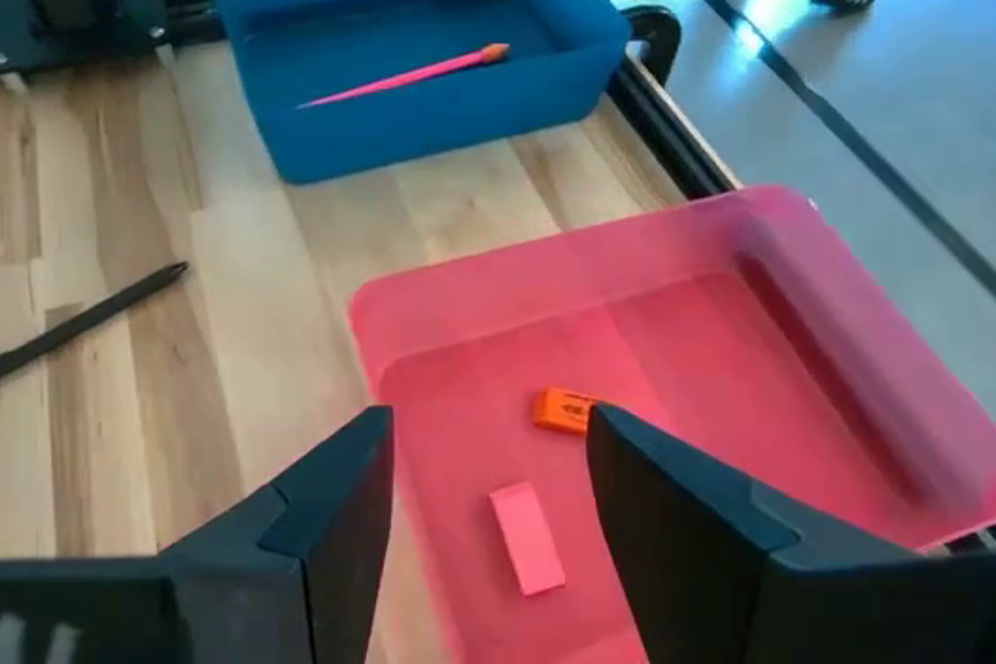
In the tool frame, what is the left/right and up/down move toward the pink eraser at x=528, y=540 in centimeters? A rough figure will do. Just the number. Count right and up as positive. (+3, -14)
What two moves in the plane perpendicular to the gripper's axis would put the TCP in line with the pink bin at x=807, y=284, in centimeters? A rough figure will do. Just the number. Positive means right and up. (+20, -5)
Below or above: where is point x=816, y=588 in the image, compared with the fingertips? Below
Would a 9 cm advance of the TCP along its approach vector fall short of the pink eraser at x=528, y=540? Yes
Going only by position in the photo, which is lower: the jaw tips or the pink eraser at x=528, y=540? The pink eraser at x=528, y=540
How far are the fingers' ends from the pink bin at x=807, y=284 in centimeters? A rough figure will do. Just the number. 33
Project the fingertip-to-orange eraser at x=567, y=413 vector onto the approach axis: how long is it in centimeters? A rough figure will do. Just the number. 19
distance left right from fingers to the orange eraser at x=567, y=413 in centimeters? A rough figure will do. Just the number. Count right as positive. +6
